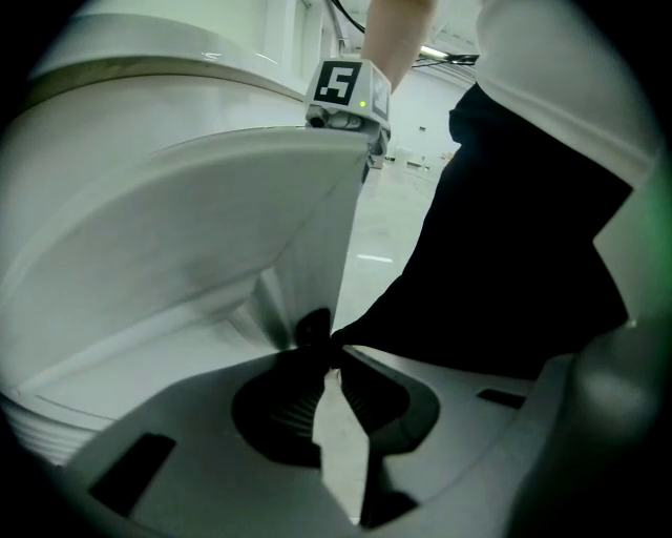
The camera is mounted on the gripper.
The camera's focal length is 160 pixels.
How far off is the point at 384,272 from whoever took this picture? About 947 millimeters.
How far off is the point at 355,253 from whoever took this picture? About 1048 millimeters.
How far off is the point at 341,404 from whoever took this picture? About 471 millimeters.
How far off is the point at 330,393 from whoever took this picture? About 495 millimeters.
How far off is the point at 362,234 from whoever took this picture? About 1216 millimeters.
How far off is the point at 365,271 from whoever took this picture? About 940 millimeters.
